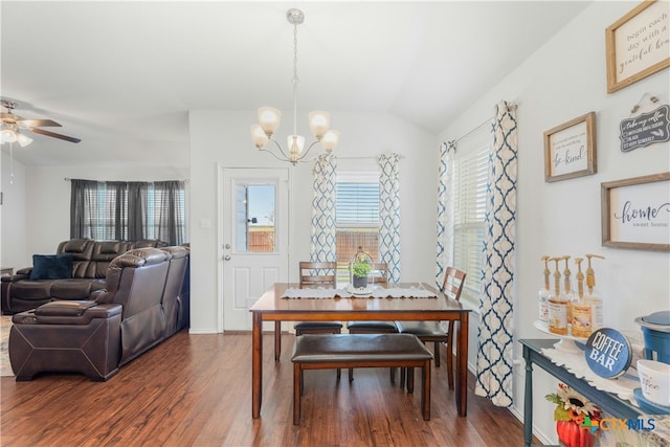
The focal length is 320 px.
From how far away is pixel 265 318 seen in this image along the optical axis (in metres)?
2.18

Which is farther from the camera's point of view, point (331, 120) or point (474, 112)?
point (331, 120)

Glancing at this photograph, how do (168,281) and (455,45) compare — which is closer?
(455,45)

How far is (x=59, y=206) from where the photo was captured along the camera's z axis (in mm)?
6078

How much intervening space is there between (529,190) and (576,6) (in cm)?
104

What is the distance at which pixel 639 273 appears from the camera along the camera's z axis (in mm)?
1396

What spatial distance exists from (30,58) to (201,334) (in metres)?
3.25

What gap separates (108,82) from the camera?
129 inches

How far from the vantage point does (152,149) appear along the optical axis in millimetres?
5555

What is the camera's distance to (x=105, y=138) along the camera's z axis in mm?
5125

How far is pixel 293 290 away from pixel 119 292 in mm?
1632

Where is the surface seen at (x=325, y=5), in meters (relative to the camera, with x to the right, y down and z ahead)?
(-0.07, -1.48, 2.18)

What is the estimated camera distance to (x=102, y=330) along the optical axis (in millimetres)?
2711

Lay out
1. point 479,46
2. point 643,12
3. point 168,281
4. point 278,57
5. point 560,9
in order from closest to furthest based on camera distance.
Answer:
point 643,12 → point 560,9 → point 479,46 → point 278,57 → point 168,281

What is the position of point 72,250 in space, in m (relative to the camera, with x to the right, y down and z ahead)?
(-4.30, 0.45, 5.24)

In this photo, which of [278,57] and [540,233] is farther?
[278,57]

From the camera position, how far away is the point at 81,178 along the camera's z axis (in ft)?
20.1

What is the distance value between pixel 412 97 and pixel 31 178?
711cm

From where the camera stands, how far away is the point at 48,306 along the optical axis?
275cm

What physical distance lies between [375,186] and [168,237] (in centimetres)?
419

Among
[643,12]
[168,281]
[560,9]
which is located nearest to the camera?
[643,12]

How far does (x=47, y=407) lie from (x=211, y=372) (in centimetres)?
114

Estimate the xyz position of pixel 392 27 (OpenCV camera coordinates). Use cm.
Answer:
(42, -144, 235)
